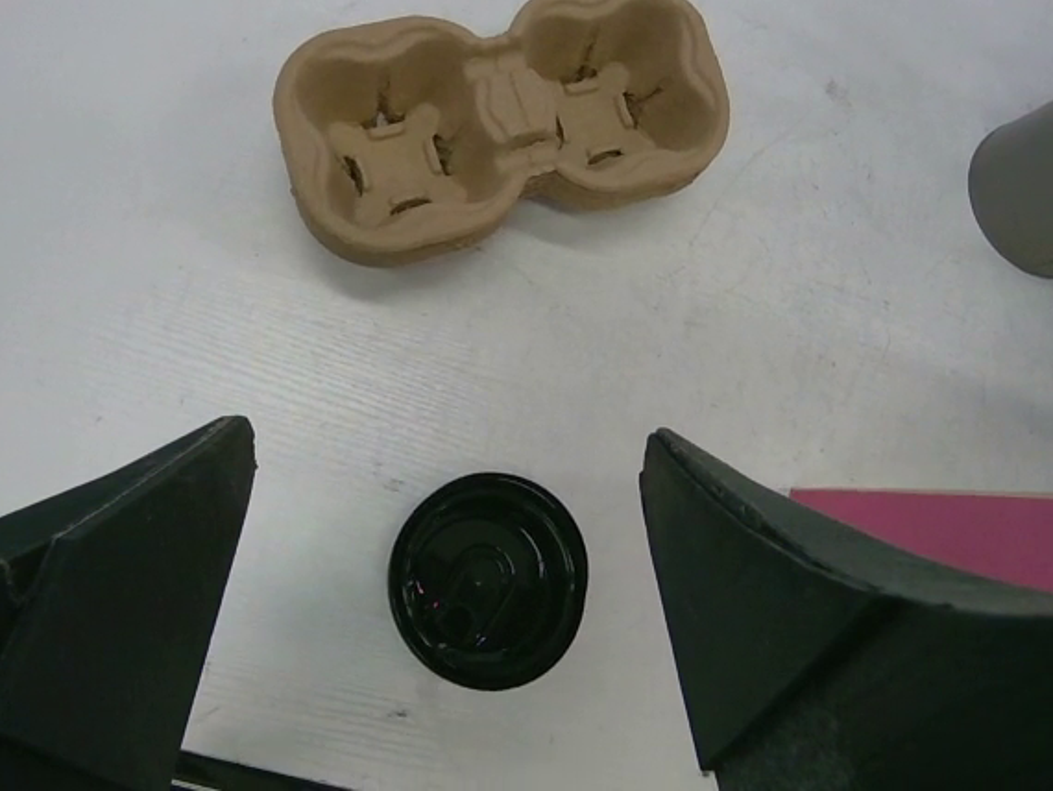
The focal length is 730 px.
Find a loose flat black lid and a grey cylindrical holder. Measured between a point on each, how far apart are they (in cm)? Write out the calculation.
Loose flat black lid: at (488, 581), depth ≈ 33.5 cm
Grey cylindrical holder: at (1018, 191), depth ≈ 42.0 cm
Difference across the image ≈ 37.1 cm
Depth difference = 42.0 - 33.5 = 8.5 cm
Straight-line distance = √(difference across the image² + depth difference²) = √(37.1² + 8.5²) = 38.1 cm
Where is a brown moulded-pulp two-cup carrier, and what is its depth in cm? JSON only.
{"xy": [499, 111], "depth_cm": 33.6}
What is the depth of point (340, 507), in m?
0.353
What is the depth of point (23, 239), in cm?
34.9
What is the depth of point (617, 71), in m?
0.382
